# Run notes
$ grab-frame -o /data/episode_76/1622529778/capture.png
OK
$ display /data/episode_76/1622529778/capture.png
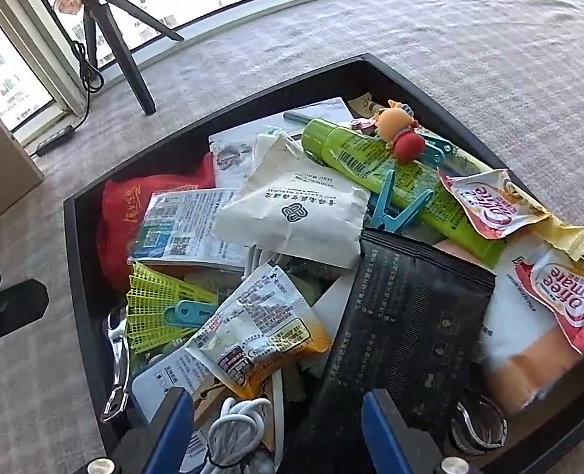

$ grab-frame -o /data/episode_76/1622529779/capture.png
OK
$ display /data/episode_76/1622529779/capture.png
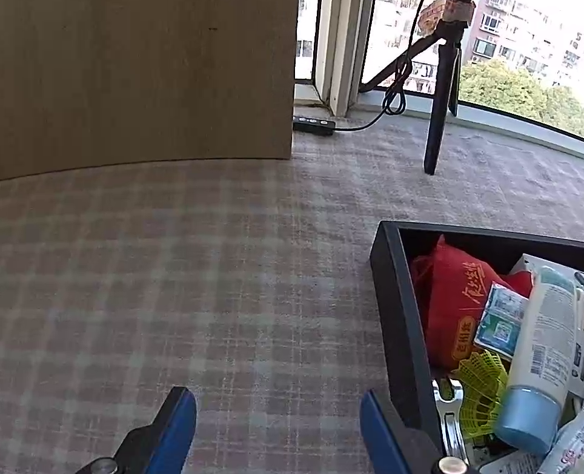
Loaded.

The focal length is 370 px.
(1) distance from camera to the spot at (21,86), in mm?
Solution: 324 mm.
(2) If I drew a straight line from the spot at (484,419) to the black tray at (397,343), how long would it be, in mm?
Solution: Around 81 mm.
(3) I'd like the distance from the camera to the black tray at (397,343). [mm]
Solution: It's roughly 243 mm from the lens.
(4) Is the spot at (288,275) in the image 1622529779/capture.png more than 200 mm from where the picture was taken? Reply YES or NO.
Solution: YES
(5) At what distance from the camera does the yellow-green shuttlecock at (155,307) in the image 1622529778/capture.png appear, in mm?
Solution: 212 mm, roughly.
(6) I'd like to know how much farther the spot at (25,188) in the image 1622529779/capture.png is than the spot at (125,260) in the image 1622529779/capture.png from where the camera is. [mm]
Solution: Just about 68 mm.
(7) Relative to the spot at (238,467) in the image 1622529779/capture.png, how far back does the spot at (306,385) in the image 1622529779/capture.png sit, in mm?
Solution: My estimate is 42 mm.
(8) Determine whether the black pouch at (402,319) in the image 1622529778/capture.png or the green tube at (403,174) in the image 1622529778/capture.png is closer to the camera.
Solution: The closer one is the black pouch.
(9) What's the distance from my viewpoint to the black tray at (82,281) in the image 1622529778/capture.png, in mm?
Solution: Close to 239 mm.
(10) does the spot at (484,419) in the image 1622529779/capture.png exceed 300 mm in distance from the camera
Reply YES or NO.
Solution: NO
